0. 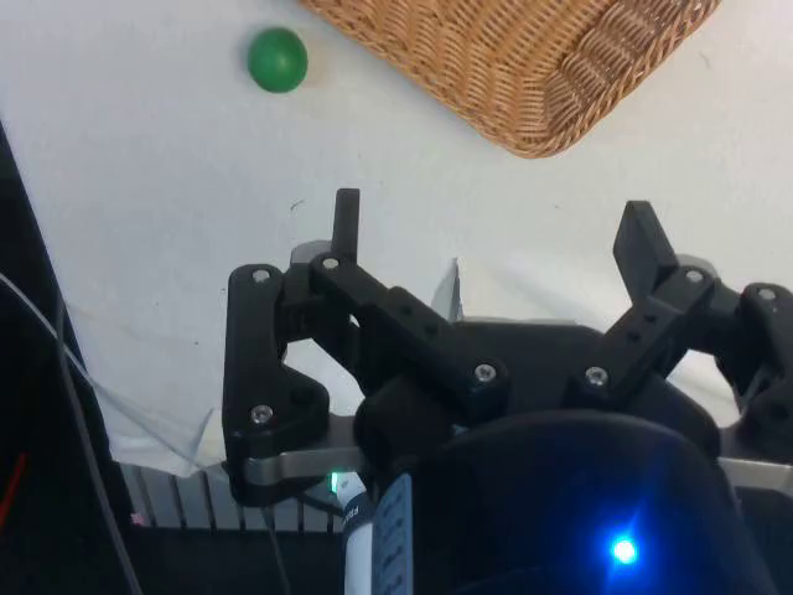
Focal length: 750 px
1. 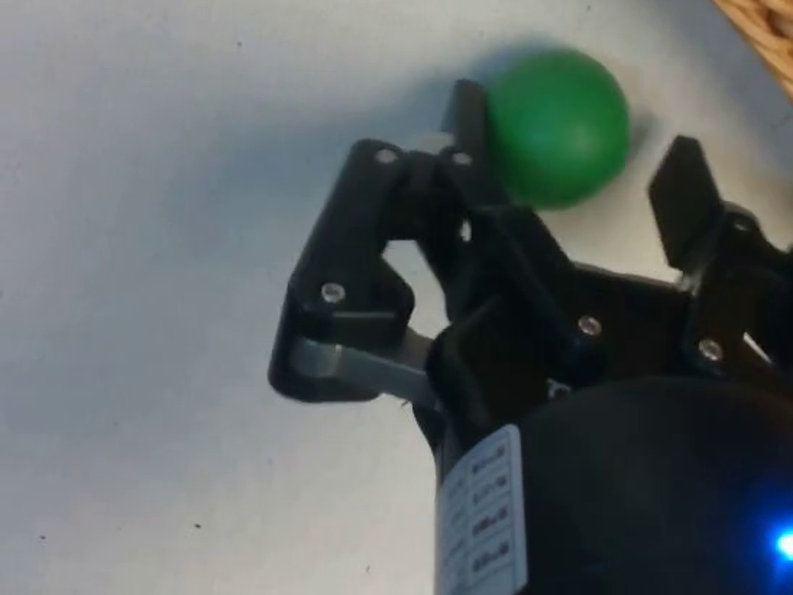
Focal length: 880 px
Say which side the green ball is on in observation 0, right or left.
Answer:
left
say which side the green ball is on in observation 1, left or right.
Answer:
right
